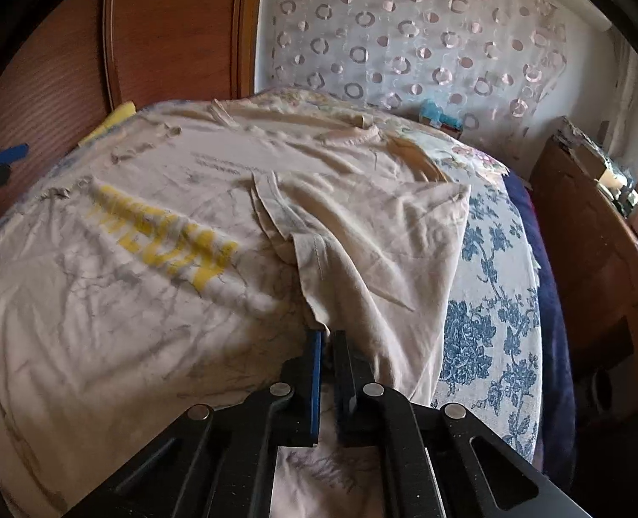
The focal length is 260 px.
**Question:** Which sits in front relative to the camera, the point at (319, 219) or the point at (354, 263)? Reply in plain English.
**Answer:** In the depth comparison of the point at (319, 219) and the point at (354, 263), the closer one is the point at (354, 263).

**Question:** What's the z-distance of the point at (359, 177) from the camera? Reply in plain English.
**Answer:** The point at (359, 177) has a depth from the camera of 22.6 centimetres.

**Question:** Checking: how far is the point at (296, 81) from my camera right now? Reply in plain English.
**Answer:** From the lens, the point at (296, 81) is about 176.1 centimetres away.

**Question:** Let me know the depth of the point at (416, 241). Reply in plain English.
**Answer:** The camera is separated from the point at (416, 241) by 17.5 centimetres.

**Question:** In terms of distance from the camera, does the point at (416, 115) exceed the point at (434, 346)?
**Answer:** Yes

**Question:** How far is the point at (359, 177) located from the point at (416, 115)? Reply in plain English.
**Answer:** A string stretched from the point at (359, 177) to the point at (416, 115) would measure 184.9 centimetres.

